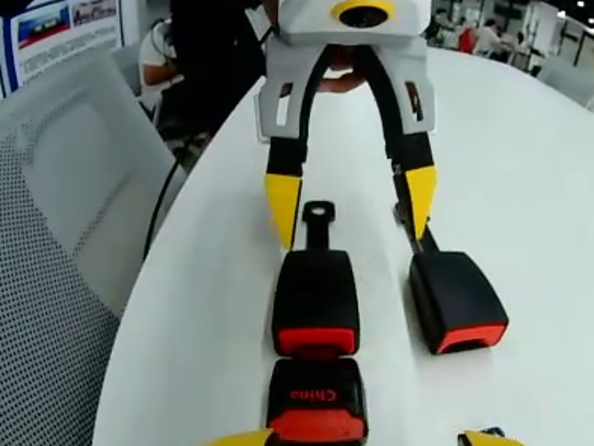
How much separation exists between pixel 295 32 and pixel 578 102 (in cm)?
146.6

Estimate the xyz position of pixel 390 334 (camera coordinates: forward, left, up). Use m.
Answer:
(0.192, -0.060, -0.072)

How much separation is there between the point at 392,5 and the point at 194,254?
230 millimetres

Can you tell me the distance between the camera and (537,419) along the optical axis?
128 mm

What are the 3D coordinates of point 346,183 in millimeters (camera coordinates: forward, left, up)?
(332, -51, 42)

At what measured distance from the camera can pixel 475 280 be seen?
18.1 cm

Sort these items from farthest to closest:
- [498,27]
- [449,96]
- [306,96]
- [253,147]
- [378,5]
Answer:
[498,27] > [449,96] > [253,147] > [306,96] > [378,5]

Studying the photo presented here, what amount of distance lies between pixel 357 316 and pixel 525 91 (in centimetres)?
105.4

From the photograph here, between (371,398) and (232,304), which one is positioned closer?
(371,398)

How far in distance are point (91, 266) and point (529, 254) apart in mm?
454

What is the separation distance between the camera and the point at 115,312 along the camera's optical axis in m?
0.33

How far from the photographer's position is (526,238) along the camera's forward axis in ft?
0.84

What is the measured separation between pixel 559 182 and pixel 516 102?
1.477 ft

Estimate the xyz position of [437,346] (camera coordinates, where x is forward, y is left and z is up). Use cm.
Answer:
(16.6, -8.2, -7.2)

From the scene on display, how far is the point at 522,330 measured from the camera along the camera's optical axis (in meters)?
0.18

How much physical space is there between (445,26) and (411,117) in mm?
5485

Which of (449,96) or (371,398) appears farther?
(449,96)

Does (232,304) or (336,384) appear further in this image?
(232,304)

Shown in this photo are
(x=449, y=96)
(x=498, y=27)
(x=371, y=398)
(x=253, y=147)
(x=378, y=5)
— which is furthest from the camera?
(x=498, y=27)

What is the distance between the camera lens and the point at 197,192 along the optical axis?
1.107 feet

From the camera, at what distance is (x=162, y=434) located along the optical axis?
0.15 metres

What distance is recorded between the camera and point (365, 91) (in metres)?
0.61

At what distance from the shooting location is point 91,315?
28.2 cm
